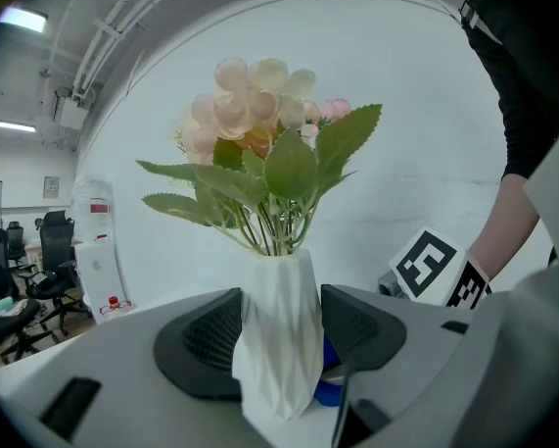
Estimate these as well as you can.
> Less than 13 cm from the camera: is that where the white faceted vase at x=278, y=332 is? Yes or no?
Yes
